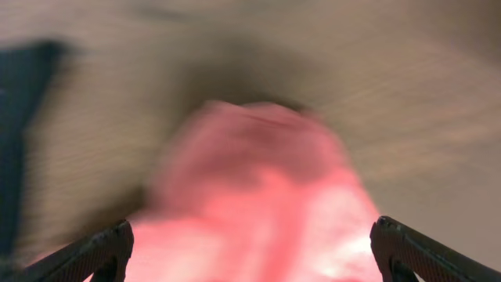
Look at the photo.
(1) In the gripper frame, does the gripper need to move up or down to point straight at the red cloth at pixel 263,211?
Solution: down
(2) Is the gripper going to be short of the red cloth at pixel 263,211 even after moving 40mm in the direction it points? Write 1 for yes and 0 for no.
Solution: 1
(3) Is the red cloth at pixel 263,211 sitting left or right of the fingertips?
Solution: right
